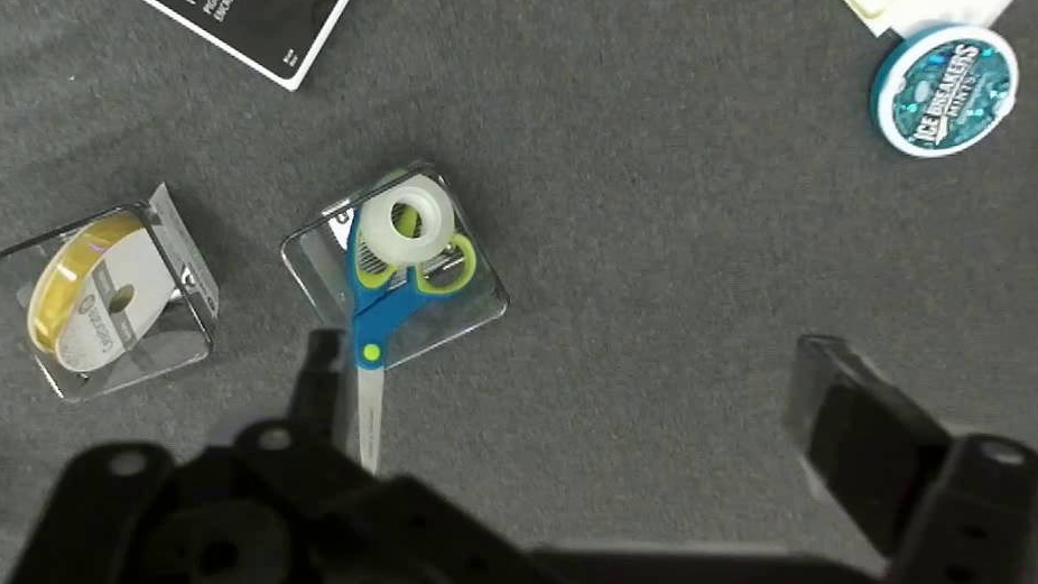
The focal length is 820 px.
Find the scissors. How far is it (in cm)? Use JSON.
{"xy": [388, 303], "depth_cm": 47.9}
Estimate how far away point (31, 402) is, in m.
0.580
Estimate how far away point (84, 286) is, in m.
0.449
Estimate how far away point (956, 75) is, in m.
0.482
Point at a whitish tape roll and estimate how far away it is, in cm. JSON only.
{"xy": [404, 250], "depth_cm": 47.5}
